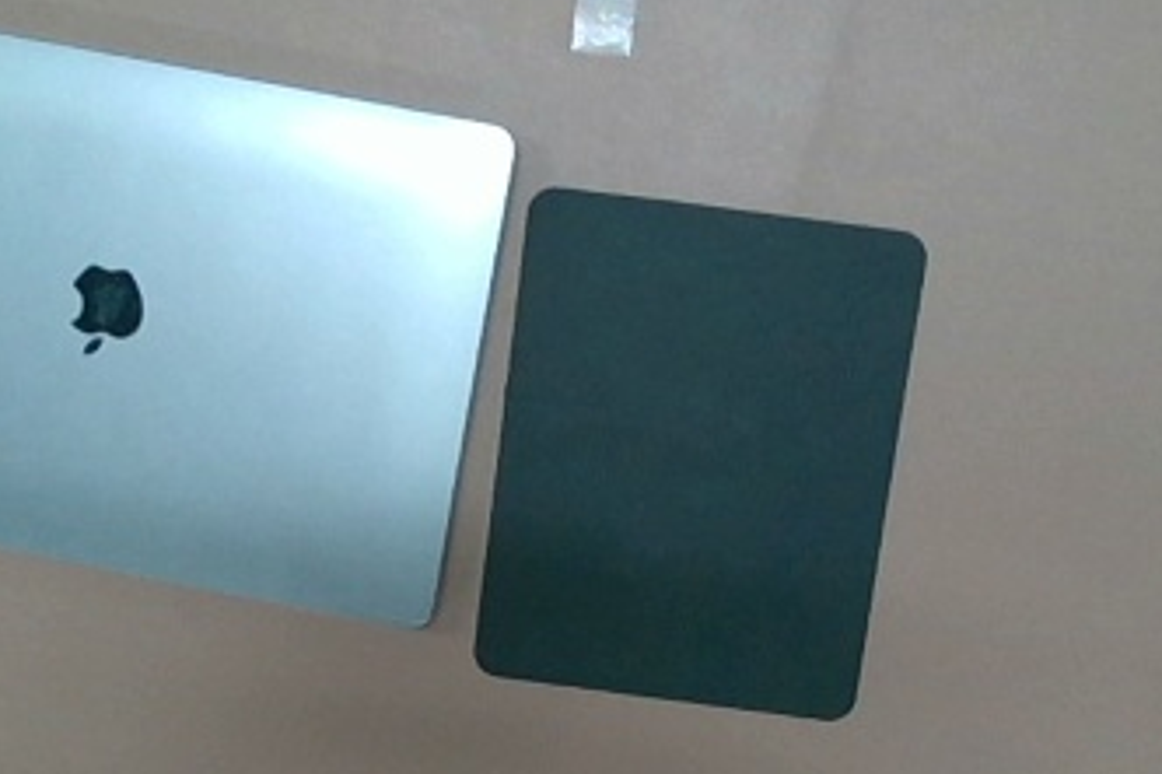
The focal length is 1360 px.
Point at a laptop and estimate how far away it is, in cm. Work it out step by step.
Position in the image: (131, 316)
Edges: (66, 557), (157, 64)
Span in pixels = √((157 - 66)² + (557 - 64)²) = 501 px
True span ≈ 20.9 cm
Distance = focal length · true span / span in pixels = 1360 · 20.9 / 501 = 56.7 cm
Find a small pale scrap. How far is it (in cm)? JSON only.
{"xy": [607, 1], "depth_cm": 54.5}
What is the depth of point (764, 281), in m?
0.555
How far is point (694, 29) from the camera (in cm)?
54.5
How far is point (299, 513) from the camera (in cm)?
56.8
